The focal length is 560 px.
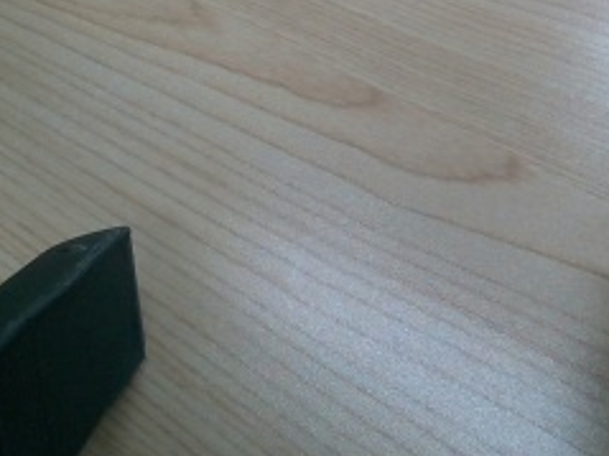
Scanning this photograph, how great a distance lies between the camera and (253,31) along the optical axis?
0.13 metres

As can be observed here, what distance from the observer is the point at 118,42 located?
0.441 ft

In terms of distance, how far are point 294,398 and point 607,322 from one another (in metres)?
0.06

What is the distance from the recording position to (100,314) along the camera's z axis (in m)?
0.08

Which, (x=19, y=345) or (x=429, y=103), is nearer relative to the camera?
(x=19, y=345)

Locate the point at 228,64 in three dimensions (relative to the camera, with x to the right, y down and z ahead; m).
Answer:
(-0.017, -0.038, 0.129)

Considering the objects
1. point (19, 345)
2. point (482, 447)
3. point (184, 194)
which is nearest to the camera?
point (19, 345)

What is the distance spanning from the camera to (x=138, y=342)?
0.329 feet

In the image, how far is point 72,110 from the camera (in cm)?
12.6

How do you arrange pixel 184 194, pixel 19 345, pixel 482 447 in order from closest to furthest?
pixel 19 345 → pixel 482 447 → pixel 184 194

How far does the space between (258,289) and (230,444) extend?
0.089 ft

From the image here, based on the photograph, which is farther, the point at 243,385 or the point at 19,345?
the point at 243,385

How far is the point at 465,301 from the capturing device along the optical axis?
10.0 cm

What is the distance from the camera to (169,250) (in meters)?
0.11

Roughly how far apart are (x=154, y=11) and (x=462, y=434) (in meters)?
0.12

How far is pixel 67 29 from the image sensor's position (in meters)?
0.14

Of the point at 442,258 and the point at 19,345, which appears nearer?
the point at 19,345

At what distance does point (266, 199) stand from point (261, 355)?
0.102 feet

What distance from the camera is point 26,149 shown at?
0.402 feet

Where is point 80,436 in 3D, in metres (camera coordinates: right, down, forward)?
(-0.028, 0.027, 0.074)

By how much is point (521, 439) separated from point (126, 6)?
0.13 metres

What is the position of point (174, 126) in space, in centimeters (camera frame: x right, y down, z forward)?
(-2.8, -2.2, 12.2)
